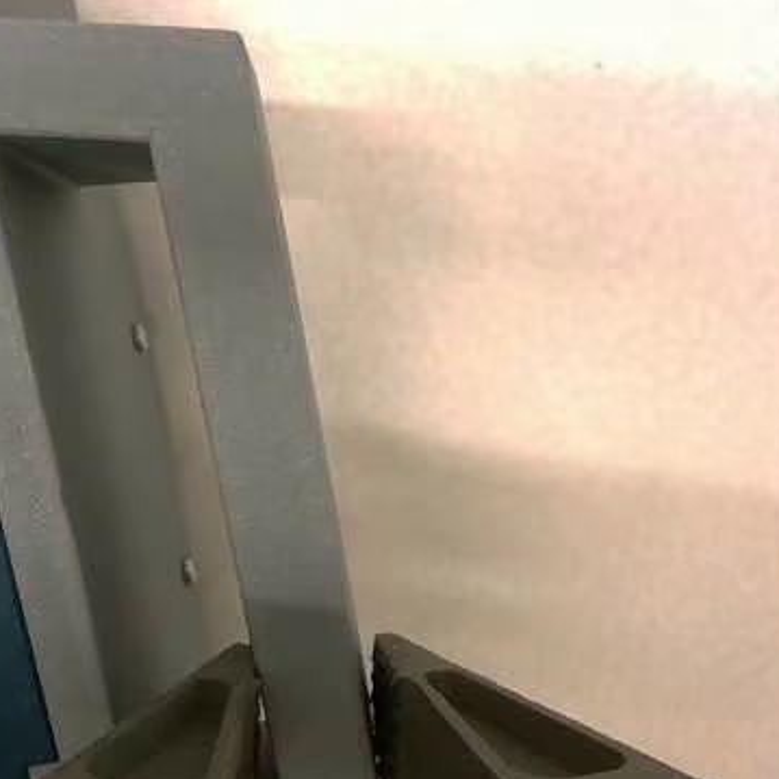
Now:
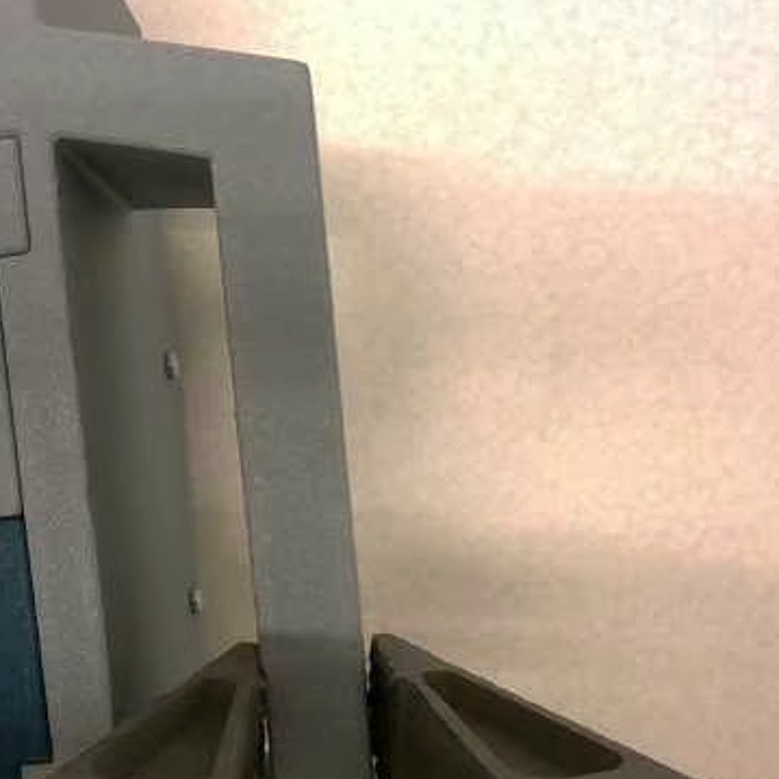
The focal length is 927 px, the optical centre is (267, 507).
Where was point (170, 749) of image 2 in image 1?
on the gripper
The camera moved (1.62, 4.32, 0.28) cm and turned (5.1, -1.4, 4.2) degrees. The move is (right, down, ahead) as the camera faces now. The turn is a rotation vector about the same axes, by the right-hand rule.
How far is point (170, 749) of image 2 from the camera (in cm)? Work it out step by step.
Match in image 1: it moves with the camera, so can't triangulate
Depth ≈ 9.5 cm
